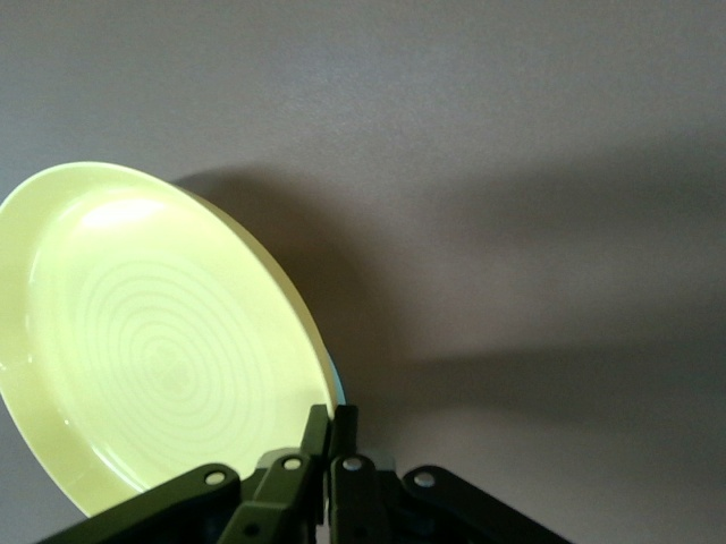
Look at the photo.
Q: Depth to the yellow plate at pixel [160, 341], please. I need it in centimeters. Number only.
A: 21
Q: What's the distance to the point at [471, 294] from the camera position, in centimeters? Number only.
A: 18
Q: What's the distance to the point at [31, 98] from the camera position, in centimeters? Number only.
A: 23
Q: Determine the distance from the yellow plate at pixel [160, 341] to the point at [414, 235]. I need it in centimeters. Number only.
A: 13
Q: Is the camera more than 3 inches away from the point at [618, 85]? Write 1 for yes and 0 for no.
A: 1
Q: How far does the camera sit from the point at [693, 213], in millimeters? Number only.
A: 153
